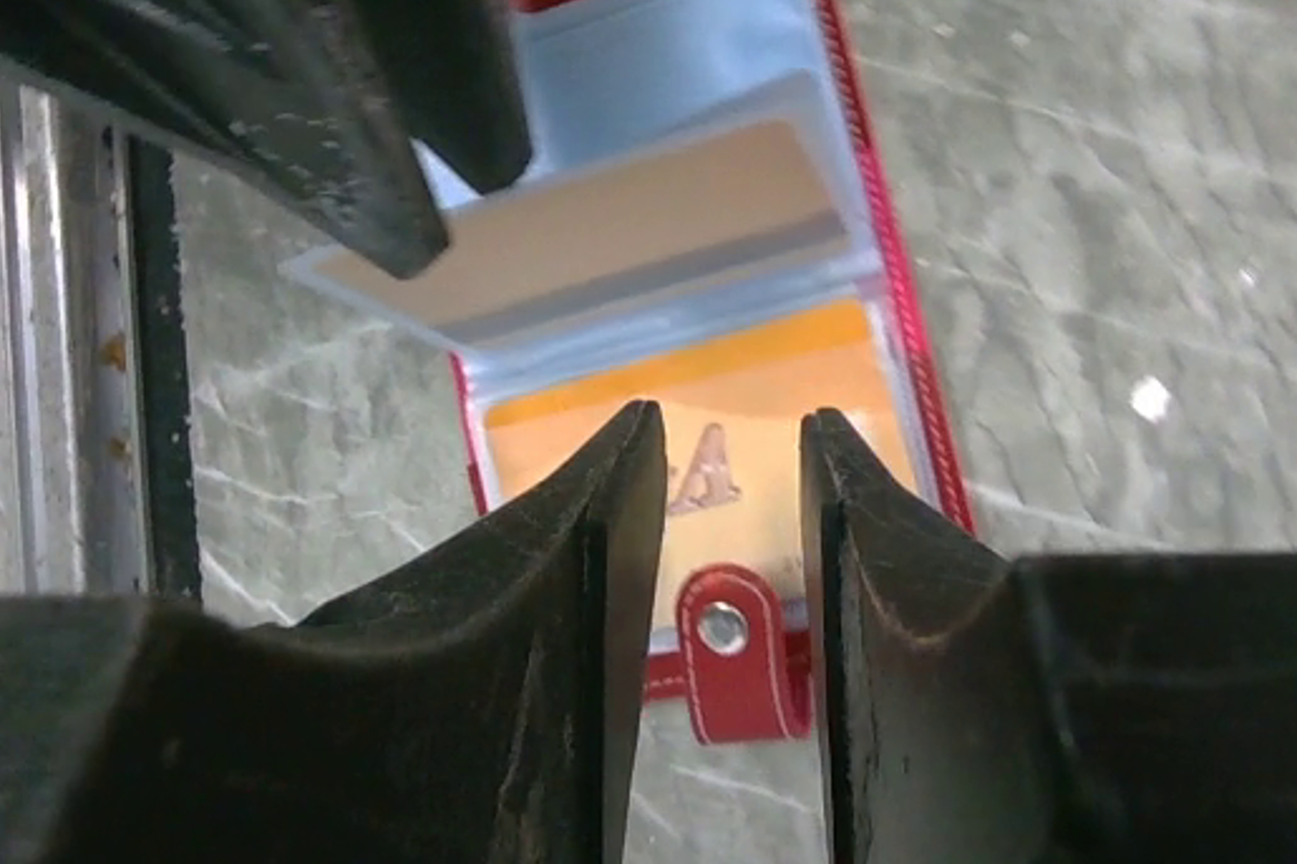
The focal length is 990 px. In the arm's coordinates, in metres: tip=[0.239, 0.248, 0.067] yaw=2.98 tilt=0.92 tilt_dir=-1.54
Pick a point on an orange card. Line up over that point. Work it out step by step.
Orange card: at (736, 391)
Where the gripper would land: (813, 392)
Offset right in the image ≈ -0.015 m
Offset up in the image ≈ 0.000 m
Image right, in the arm's axes = (cos(yaw), sin(yaw)) = (cos(2.98), sin(2.98)) = (-0.987, 0.161)
Image up, in the arm's axes = (-sin(yaw), cos(yaw)) = (-0.161, -0.987)
Move = offset right * image right + offset up * image up = -0.015 * (-0.987, 0.161) + 0.000 * (-0.161, -0.987) = (0.015, -0.002) m
New position = tip + move = (0.239, 0.248) + (0.015, -0.002) = (0.254, 0.246) m
Distance to move = sqrt(0.015^2 + (-0.002)^2) = 0.015 m
Lined up before moving (within 0.02 m)? 0.015 < 0.02, so yes
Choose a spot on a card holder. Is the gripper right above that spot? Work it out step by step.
Card holder: at (691, 253)
Where the gripper would land: (813, 392)
Offset right in the image ≈ -0.021 m
Offset up in the image ≈ 0.027 m
Image right, in the arm's axes = (cos(yaw), sin(yaw)) = (cos(2.98), sin(2.98)) = (-0.987, 0.161)
Image up, in the arm's axes = (-sin(yaw), cos(yaw)) = (-0.161, -0.987)
Move = offset right * image right + offset up * image up = -0.021 * (-0.987, 0.161) + 0.027 * (-0.161, -0.987) = (0.016, -0.030) m
New position = tip + move = (0.239, 0.248) + (0.016, -0.030) = (0.255, 0.218) m
Distance to move = sqrt(0.016^2 + (-0.030)^2) = 0.034 m
Lined up (within 0.02 m)? 0.034 >= 0.02, so no
